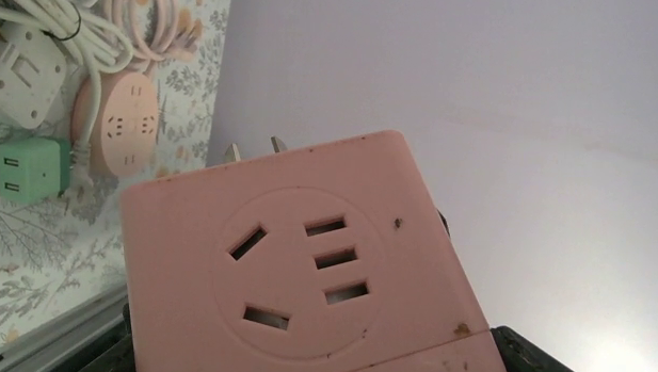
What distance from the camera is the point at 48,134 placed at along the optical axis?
1.173 ft

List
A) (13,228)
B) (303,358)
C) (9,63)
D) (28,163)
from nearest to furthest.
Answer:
(303,358), (9,63), (28,163), (13,228)

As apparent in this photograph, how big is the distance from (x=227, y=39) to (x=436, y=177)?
0.405 metres

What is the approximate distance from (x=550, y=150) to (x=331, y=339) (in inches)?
28.85

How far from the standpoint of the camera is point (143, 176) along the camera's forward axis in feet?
1.734

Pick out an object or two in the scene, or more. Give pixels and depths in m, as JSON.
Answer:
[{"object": "cube", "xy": [306, 282], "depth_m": 0.082}]

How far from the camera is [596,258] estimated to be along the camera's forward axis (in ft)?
2.376

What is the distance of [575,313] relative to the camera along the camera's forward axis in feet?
2.410

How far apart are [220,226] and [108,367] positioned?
1.17 inches

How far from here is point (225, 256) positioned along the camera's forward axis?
0.275ft

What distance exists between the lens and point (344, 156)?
0.314 feet

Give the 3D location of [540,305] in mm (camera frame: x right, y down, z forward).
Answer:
(334, 189, 741)

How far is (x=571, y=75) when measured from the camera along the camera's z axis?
71.1cm

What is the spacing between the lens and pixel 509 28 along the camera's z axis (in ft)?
2.342

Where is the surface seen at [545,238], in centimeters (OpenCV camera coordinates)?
(33.8, 8.1, 73.2)

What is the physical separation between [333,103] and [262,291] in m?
0.681

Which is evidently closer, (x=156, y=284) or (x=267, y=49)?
(x=156, y=284)

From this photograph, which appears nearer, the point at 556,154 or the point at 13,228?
the point at 13,228
